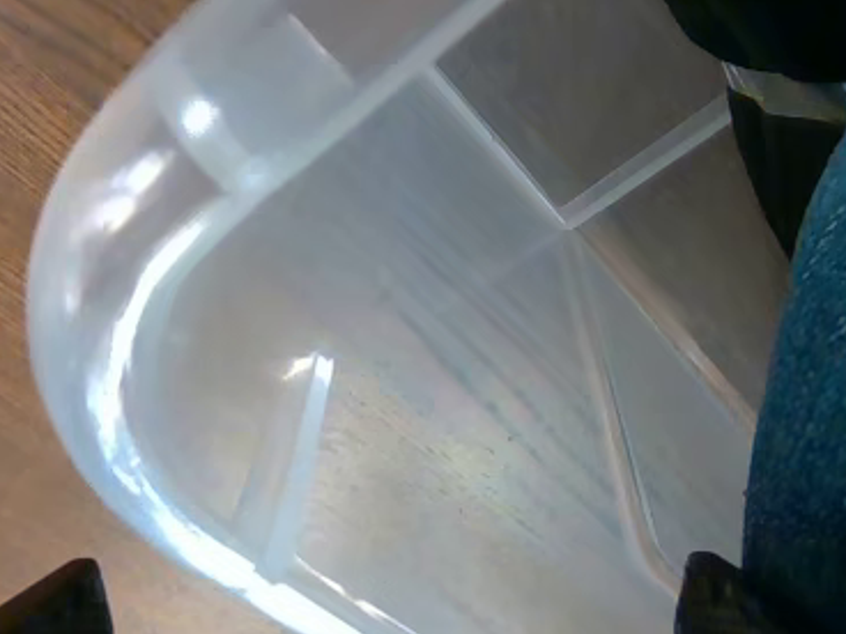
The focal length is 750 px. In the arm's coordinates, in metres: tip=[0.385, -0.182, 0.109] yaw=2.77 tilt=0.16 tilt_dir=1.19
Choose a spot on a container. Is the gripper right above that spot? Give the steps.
Container: at (410, 265)
Going straight down, the gripper lands at: (398, 197)
Gap right in the image ≈ 0.004 m
Gap up in the image ≈ -0.020 m
Image right, in the arm's axes = (cos(yaw), sin(yaw)) = (cos(2.77), sin(2.77)) = (-0.932, 0.363)
Image up, in the arm's axes = (-sin(yaw), cos(yaw)) = (-0.363, -0.932)
Move = gap right × image right + gap up × image up = 0.004 × (-0.932, 0.363) + (-0.020) × (-0.363, -0.932) = (0.004, 0.020) m
Goal = tip + move = (0.385, -0.182) + (0.004, 0.020) = (0.389, -0.162) m
Distance to move = √(0.004² + 0.020²) = 0.02040 m
Lined up (within 0.02 m)? 0.02040 ≥ 0.02, so no
